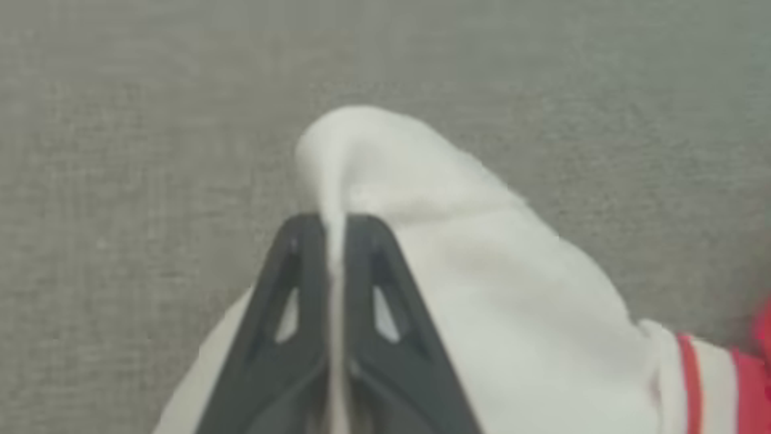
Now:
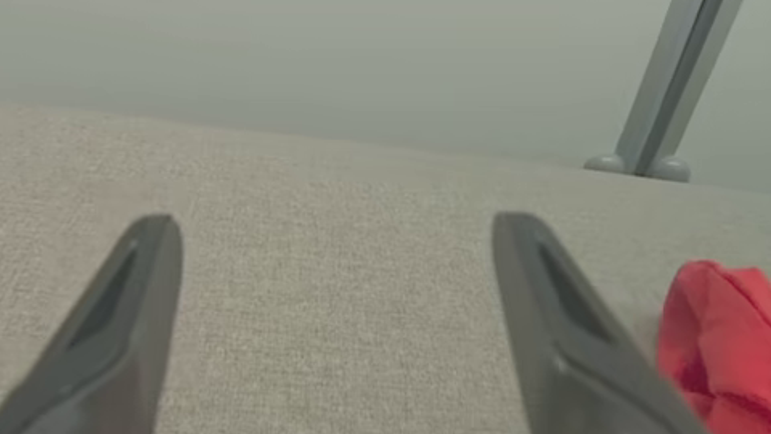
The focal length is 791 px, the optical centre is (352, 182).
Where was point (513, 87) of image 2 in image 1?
out of view
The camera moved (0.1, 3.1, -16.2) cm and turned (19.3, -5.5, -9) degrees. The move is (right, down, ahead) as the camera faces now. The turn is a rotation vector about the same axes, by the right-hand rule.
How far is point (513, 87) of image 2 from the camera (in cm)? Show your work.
Same point in image 1: out of view, so can't triangulate
Depth: about 75.1 cm
